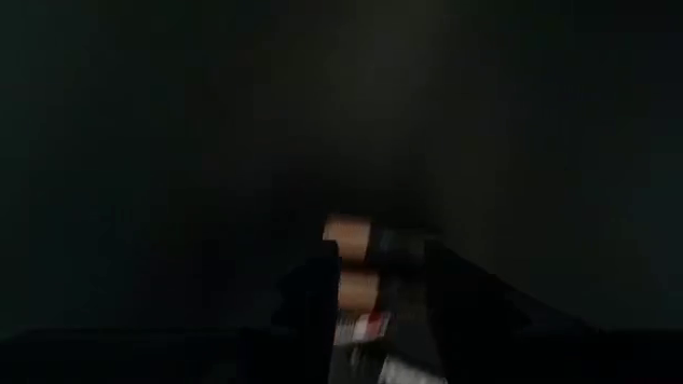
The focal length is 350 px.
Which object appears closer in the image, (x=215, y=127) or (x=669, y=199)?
(x=215, y=127)

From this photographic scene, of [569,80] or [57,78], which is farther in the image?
[569,80]

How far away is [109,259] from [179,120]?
0.065 m

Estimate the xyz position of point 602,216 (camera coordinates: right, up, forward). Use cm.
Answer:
(12.6, -1.2, 16.7)

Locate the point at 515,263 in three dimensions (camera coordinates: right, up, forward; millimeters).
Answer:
(82, -34, 163)

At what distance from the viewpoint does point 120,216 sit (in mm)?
145

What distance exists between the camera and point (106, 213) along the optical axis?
5.68 inches

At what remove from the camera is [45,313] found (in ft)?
0.471

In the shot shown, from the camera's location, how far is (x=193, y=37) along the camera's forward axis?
0.144 meters

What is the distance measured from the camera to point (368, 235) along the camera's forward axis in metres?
0.142

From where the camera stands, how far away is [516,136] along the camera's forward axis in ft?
0.526

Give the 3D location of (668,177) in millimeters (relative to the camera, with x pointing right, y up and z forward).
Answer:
(160, 7, 169)

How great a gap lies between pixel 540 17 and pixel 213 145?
15.7 cm

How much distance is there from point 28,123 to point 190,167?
0.065m

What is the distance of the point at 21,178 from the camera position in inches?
5.52

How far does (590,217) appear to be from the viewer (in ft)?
0.545

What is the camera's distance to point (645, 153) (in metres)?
0.167

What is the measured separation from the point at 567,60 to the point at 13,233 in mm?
251

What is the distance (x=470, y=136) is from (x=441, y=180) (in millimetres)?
24

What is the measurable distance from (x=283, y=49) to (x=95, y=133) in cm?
8.5
